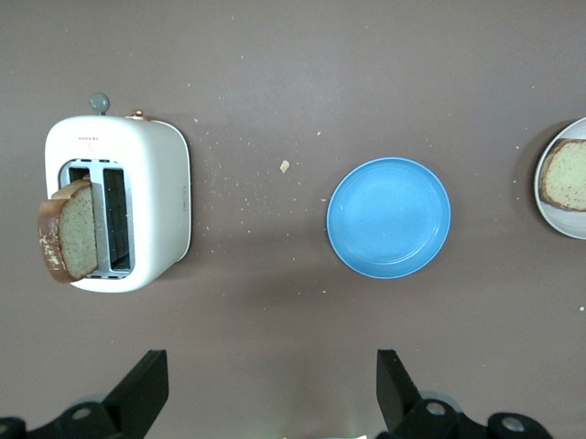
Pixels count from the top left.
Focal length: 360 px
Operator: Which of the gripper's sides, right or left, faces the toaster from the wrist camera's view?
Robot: Left
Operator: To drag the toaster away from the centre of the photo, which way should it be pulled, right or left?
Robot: Left
